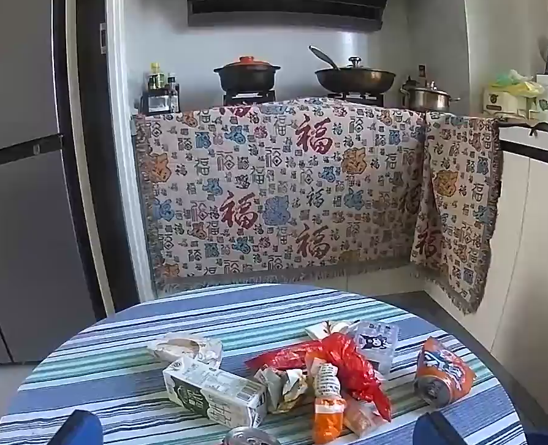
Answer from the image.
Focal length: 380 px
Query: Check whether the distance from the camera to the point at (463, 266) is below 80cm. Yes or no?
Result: no
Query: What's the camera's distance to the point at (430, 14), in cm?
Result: Depth: 146.3cm.
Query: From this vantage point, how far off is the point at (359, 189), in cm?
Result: Maybe 123.3cm.
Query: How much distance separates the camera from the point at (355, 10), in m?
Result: Looks like 1.532m.
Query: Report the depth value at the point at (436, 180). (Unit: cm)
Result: Roughly 118.8cm from the viewpoint.
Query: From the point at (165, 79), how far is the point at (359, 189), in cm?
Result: Best guess: 89.4cm.
